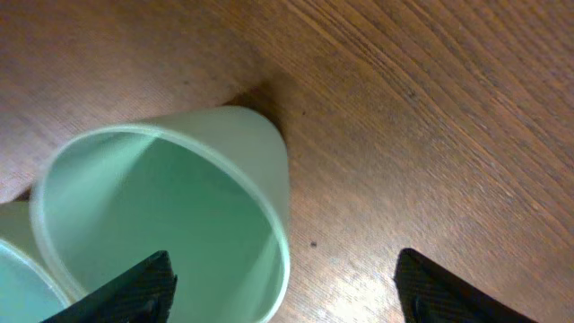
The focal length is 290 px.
Q1. What's the straight-line gap from fingertip to the pale green cup at column 170, row 206? Answer in mm. Reply in plain English.
A1. approx 73 mm

